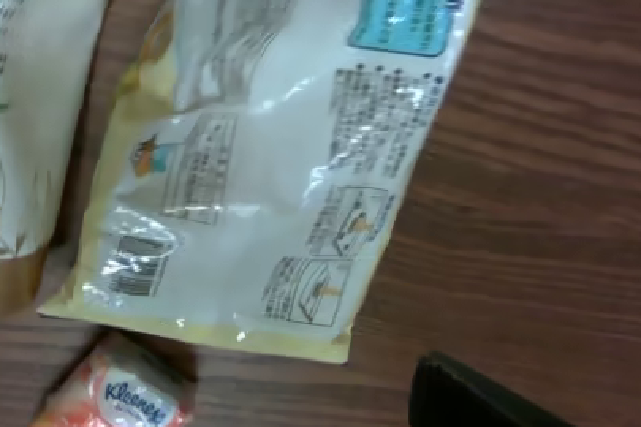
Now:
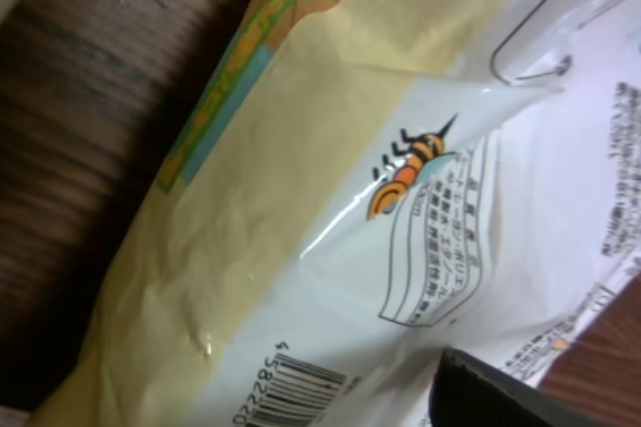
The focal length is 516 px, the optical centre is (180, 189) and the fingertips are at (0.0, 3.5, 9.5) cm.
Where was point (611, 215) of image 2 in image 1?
[331, 147]
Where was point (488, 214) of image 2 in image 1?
[235, 161]
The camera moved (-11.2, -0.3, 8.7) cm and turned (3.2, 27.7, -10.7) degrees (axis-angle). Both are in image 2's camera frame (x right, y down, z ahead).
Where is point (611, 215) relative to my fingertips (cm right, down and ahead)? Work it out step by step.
Match in image 1: (331, 147)
Lens distortion: small
Corrected for the turn = (331, 147) rotated by (-3.2, -27.7, 10.7) degrees = (80, 182)
Parallax in x = 80 - 611 = -531 px
Pixels from centre = 80 - 180 = -100 px
Depth = (focal length * move right - pixels from centre * move ahead) / parallax = (516 * (-11.2) - (-100) * 8.7) / (-531) = (-5779.2 - (-870)) / (-531) = -4909.2 / (-531) = 9.2 cm
Right of the camera = (x - centre x) * depth / focal length = (611 - 180) * 9.2 / 516 = 7.7 cm
Down from the camera = (y - centre y) * depth / focal length = (215 - 189) * 9.2 / 516 = 0.5 cm
From the fingertips = (right, down, depth) - fingertips = (7.7, 0.5, 9.2) - (0.0, 3.5, 9.5) = (7.7, -3.0, -0.3) cm
Is that point where the fingertips would close? no
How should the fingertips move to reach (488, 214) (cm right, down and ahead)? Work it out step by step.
Match in image 1: (235, 161)
Lens distortion: small
Corrected for the turn = (235, 161) rotated by (-3.2, -27.7, 10.7) degrees = (-21, 176)
Parallax in x = -21 - 488 = -509 px
Pixels from centre = -21 - 180 = -201 px
Depth = (focal length * move right - pixels from centre * move ahead) / parallax = (516 * (-11.2) - (-201) * 8.7) / (-509) = (-5779.2 - (-1748.7)) / (-509) = -4030.5 / (-509) = 7.9 cm
Right of the camera = (x - centre x) * depth / focal length = (488 - 180) * 7.9 / 516 = 4.7 cm
Down from the camera = (y - centre y) * depth / focal length = (214 - 189) * 7.9 / 516 = 0.4 cm
From the fingertips = (right, down, depth) - fingertips = (4.7, 0.4, 7.9) - (0.0, 3.5, 9.5) = (4.7, -3.1, -1.6) cm
Is that point where the fingertips would close? no
